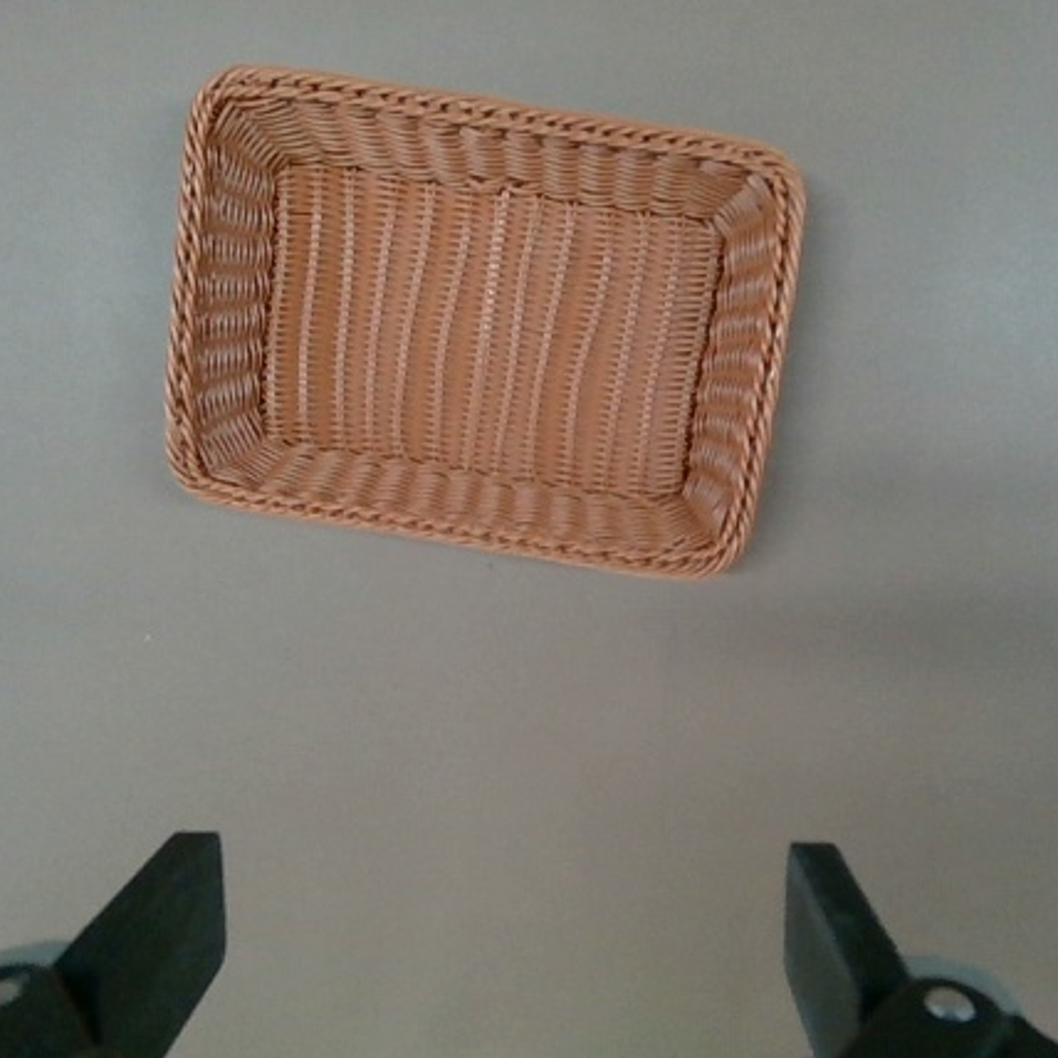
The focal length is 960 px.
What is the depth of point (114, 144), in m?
0.59
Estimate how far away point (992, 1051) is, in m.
0.10
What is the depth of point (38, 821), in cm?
66.6
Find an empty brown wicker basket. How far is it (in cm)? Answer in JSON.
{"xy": [488, 112], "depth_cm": 52.0}
